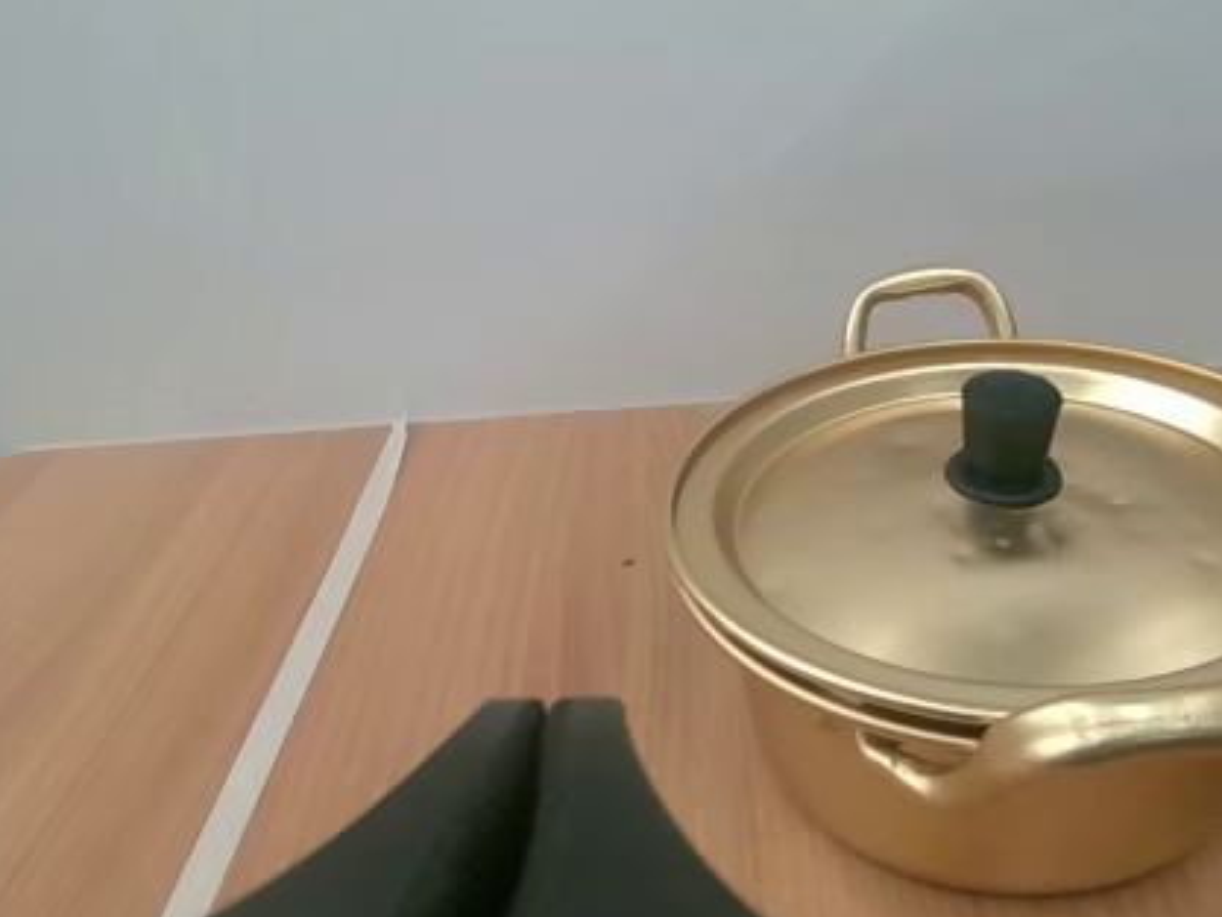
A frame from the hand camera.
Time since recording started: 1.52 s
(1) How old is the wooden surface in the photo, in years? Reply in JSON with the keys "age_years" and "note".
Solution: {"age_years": null, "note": "The age can't be told from the photo."}
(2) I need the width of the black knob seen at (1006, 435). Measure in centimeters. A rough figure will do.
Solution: 2cm
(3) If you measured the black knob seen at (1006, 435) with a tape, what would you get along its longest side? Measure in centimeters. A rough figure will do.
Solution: 3cm
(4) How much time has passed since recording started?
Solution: 1.52 seconds have passed since recording started.
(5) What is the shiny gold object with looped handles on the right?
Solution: A cooking pot
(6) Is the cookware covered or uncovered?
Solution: Covered with its lid
